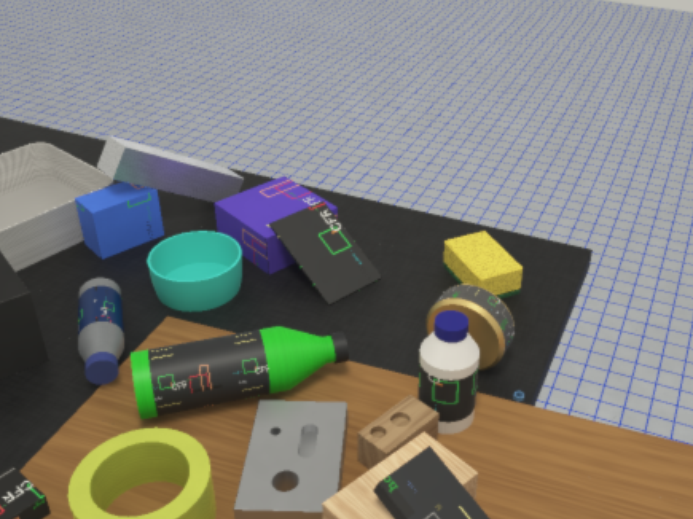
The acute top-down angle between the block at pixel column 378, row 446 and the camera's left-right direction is 43°.
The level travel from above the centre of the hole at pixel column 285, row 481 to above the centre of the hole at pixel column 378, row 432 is 9 centimetres.
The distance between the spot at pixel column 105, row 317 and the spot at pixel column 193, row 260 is 17 centimetres.
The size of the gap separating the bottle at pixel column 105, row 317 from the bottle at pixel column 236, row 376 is 2 centimetres.
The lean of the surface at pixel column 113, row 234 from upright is 0°.
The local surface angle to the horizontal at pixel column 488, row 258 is 0°.
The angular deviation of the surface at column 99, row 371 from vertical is 1°.
